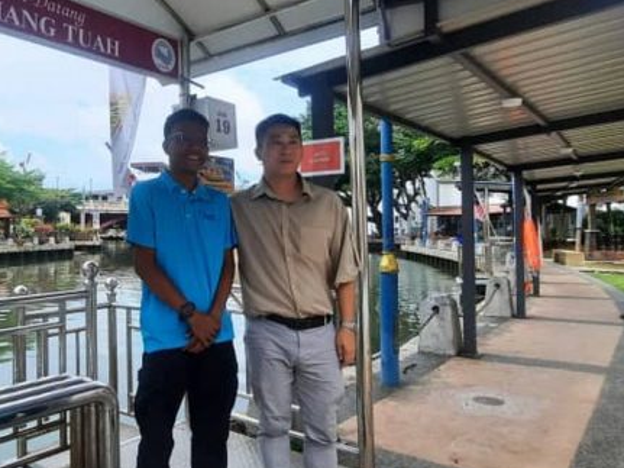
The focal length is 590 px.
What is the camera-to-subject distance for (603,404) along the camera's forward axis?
16.6 ft

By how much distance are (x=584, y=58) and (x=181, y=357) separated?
391cm

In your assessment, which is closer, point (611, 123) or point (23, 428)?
point (23, 428)

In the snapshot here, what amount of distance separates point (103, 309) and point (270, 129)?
231 centimetres

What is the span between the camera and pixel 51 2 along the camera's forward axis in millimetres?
3029

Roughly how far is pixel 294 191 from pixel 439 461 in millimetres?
2015

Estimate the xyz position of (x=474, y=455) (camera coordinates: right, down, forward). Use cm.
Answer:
(87, 127, 382)

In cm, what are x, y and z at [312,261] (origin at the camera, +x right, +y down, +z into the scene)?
(-2, 10, 239)

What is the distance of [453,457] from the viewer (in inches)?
148

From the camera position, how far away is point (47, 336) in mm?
3457

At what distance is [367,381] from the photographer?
2999mm

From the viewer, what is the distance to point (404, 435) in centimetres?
407

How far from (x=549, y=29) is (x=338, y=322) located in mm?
2474

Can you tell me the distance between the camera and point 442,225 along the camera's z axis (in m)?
50.5

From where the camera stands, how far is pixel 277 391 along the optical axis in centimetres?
235

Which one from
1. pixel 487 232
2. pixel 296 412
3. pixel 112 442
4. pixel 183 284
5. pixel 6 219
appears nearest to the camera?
pixel 183 284

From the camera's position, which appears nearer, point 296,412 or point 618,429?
point 296,412

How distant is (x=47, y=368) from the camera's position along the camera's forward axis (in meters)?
3.51

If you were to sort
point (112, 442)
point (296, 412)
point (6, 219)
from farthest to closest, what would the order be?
point (6, 219) > point (296, 412) > point (112, 442)

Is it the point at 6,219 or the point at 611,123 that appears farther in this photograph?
the point at 6,219

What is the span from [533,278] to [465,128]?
7271 millimetres

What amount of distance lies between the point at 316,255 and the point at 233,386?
1.96ft

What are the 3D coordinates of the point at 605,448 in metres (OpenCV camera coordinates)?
(1.64, 1.24, 4.04)
